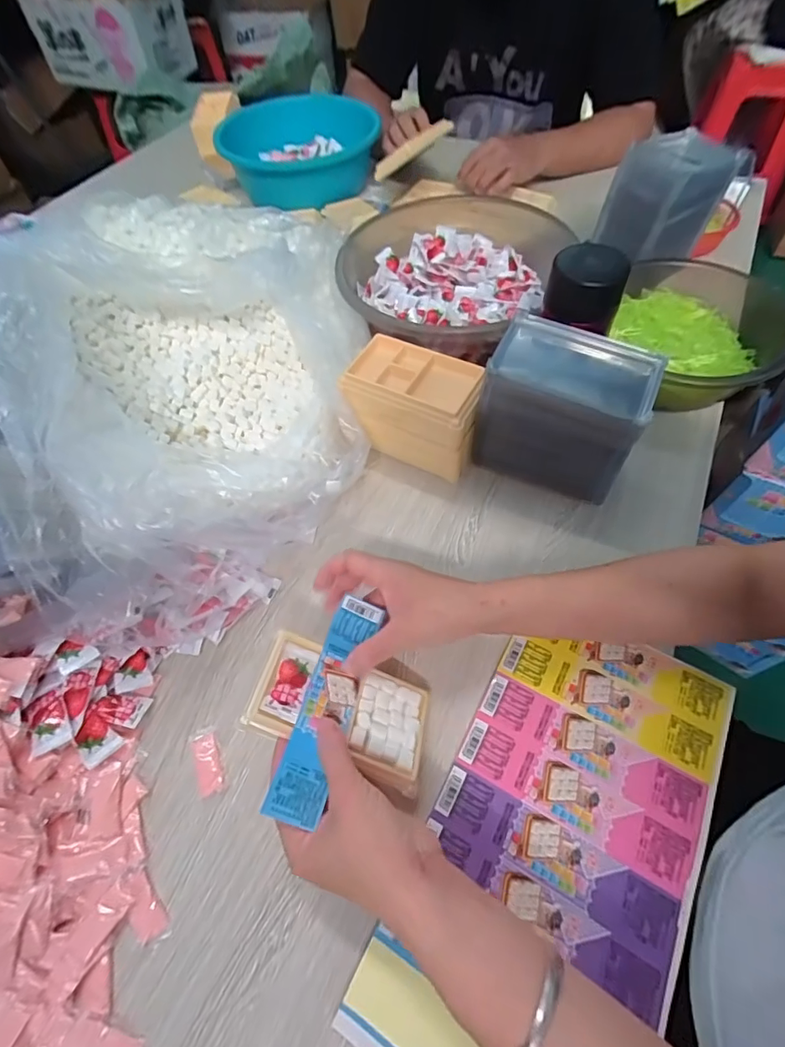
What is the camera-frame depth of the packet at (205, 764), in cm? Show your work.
Edges: (202, 731), (213, 795)
Actual span across the view ≈ 5.2 cm
Apparent span = sqrt((213 - 202)^2 + (795 - 731)^2) = 65 px
Focal length ≈ 480 px
Depth = focal length * actual span / apparent span = 480 * 5.2 / 65 = 38.4 cm
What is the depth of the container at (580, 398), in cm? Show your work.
Edges: (486, 367), (649, 421)
Actual span across the view ≈ 16.8 cm
Apparent span = sqrt((649 - 486)^2 + (421 - 367)^2) = 172 px
Depth = focal length * actual span / apparent span = 480 * 16.8 / 172 = 46.9 cm
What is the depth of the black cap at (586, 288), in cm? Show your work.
Edges: (598, 244), (574, 328)
Actual span across the view ≈ 8.1 cm
Apparent span = sqrt((598 - 574)^2 + (328 - 244)^2) = 87 px
Depth = focal length * actual span / apparent span = 480 * 8.1 / 87 = 44.7 cm
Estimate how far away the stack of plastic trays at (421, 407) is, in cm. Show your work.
Edges: (341, 379), (473, 427)
Actual span across the view ≈ 14.8 cm
Apparent span = sqrt((473 - 341)^2 + (427 - 379)^2) = 140 px
Depth = focal length * actual span / apparent span = 480 * 14.8 / 140 = 50.7 cm
